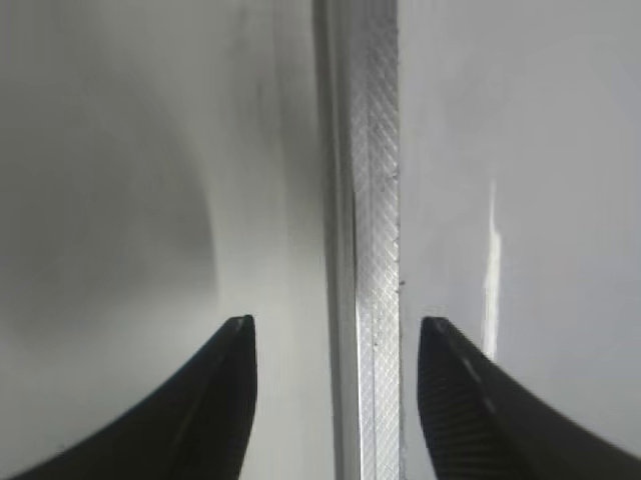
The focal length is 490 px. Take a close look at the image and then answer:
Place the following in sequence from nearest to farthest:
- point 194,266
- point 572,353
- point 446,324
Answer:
point 446,324
point 194,266
point 572,353

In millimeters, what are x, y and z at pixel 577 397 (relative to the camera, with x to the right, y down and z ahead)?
(102, 69, 198)

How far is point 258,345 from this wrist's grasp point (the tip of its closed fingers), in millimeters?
37

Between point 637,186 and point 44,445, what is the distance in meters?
0.21

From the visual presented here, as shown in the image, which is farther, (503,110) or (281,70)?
(503,110)

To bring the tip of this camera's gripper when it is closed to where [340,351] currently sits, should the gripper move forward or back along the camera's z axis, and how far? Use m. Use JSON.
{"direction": "forward", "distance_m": 0.040}

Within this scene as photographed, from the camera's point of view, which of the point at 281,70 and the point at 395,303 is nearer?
the point at 281,70

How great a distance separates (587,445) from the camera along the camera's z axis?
69 mm

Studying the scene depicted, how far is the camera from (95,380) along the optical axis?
136 mm

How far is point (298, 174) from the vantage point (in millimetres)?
140

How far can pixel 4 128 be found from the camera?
11.4cm

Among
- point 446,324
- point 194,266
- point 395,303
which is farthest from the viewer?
point 395,303

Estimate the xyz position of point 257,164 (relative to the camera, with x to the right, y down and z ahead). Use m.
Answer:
(-0.017, -0.016, 0.136)

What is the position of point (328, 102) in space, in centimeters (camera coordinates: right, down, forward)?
(0.2, -3.4, 13.7)

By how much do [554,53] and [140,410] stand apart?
15.0 cm

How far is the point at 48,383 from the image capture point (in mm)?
132

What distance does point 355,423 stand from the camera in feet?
0.55

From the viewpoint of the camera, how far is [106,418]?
5.50 inches

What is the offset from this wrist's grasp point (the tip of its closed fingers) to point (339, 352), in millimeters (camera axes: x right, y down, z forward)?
(3, 6, 40)

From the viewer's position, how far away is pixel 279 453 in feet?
0.53

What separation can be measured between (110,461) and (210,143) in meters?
0.08

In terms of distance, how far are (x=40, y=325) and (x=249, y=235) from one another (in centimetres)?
5.8

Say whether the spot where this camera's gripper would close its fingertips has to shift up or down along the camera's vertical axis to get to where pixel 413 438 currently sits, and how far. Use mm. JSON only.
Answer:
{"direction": "down", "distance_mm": 41}

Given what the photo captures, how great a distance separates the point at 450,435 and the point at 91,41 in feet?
0.38

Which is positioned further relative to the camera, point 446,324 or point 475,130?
point 475,130

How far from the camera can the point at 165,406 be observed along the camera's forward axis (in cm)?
8.1

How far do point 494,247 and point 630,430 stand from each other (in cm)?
12.2
